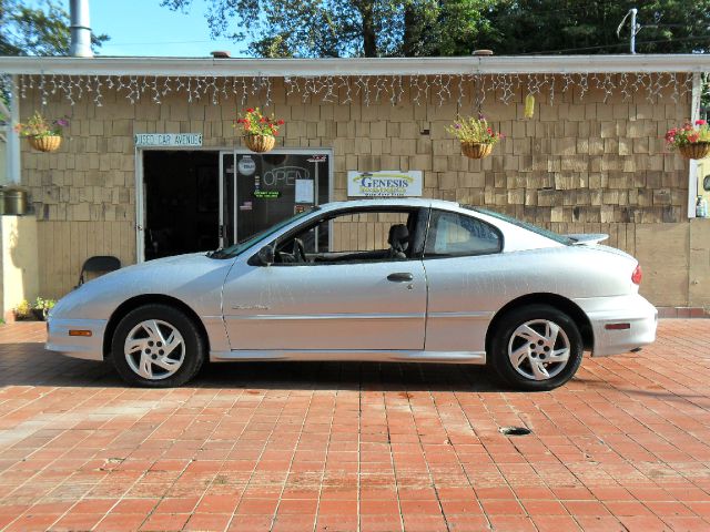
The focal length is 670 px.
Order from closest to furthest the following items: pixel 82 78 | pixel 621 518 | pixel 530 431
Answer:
pixel 621 518 < pixel 530 431 < pixel 82 78

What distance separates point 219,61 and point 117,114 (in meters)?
1.86

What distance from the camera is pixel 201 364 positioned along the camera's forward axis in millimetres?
5828

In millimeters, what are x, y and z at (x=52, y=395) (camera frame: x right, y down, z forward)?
(-2568, 1098, 5703)

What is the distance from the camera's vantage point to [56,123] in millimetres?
9602

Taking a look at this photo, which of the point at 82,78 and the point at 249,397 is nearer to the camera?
the point at 249,397

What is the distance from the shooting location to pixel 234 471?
409cm

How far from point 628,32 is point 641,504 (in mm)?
19377

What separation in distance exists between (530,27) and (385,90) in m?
14.4

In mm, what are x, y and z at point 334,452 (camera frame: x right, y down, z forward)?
(-134, 1223, 4391)

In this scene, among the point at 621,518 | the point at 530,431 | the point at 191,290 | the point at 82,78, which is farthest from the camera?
the point at 82,78

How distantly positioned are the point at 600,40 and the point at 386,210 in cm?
1794

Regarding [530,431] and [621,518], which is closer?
[621,518]

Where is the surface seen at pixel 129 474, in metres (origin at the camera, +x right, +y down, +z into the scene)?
(-1.36, 1.26, 4.04)

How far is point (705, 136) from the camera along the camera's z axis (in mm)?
8727

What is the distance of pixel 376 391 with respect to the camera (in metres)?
5.86

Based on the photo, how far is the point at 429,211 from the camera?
602 centimetres

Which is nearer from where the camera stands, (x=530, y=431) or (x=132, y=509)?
(x=132, y=509)

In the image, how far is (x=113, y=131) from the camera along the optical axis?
984 cm

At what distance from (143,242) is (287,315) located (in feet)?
16.6

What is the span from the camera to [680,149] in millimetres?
8938

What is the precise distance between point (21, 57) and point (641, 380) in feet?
28.8

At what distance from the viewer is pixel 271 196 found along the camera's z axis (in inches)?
391
